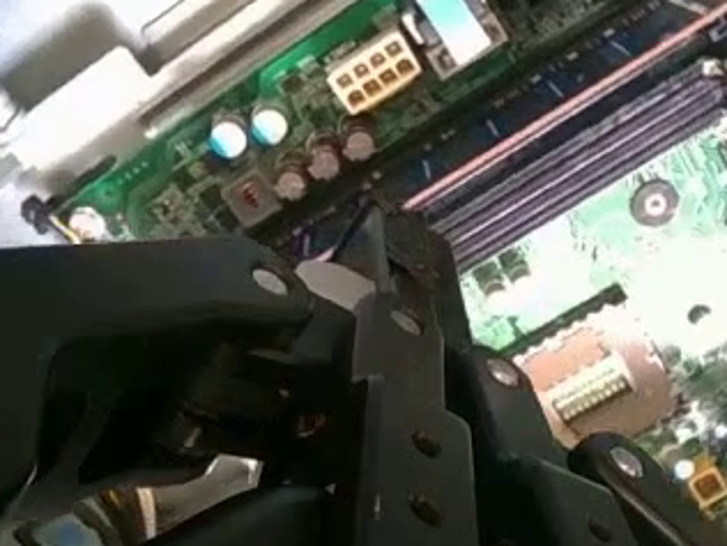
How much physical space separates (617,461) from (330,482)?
0.139 ft

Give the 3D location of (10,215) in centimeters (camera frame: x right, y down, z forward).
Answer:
(-8.9, -1.4, 22.8)

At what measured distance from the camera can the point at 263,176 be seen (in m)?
0.21

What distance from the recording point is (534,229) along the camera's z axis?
0.22m

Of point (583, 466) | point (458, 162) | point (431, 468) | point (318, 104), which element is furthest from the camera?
point (318, 104)

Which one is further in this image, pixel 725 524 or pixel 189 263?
pixel 725 524

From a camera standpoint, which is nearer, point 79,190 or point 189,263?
point 189,263

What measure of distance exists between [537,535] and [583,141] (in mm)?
138

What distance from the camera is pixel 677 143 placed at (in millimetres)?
214

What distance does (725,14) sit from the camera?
0.19 metres

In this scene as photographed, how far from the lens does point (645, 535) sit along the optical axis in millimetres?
106

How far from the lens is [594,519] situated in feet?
0.30

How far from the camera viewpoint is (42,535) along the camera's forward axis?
270 millimetres

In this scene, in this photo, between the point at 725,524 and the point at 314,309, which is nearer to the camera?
the point at 314,309

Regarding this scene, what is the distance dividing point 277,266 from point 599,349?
5.73 inches

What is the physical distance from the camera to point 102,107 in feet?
0.71

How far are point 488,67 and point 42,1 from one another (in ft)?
0.35

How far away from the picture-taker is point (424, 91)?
0.672 ft

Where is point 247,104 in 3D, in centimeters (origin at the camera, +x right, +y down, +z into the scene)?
(-2.7, -3.8, 21.0)

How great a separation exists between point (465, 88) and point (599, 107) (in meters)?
0.03

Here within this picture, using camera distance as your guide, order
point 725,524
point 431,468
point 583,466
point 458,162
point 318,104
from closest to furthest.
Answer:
point 431,468 < point 583,466 < point 458,162 < point 318,104 < point 725,524

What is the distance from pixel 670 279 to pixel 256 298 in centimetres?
15.6

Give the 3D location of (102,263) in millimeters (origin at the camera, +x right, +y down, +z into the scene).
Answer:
(-28, -1, 96)
